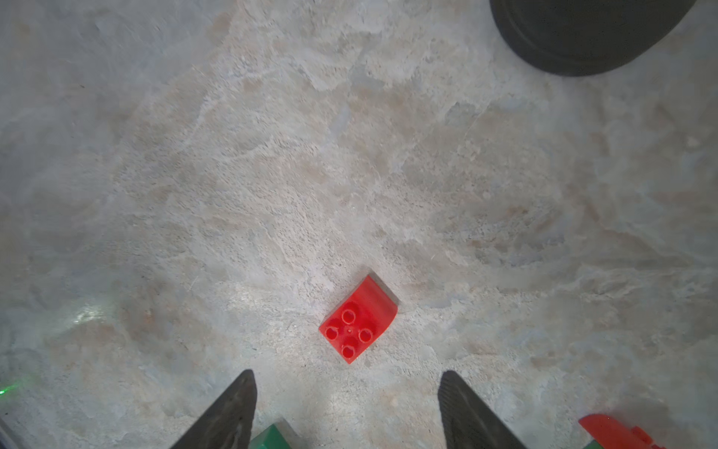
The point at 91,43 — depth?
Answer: Maybe 20 cm.
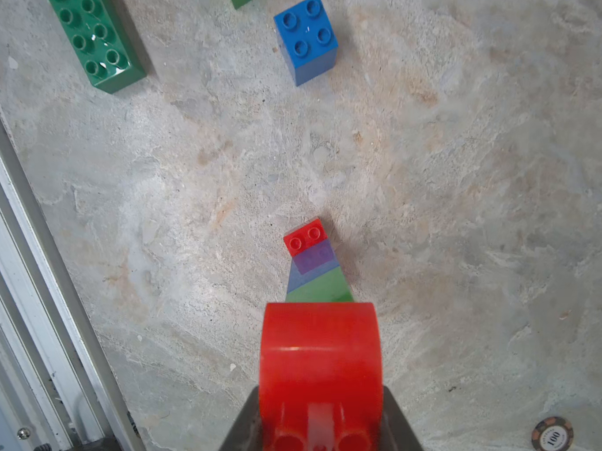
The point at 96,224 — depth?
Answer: Maybe 26 cm.
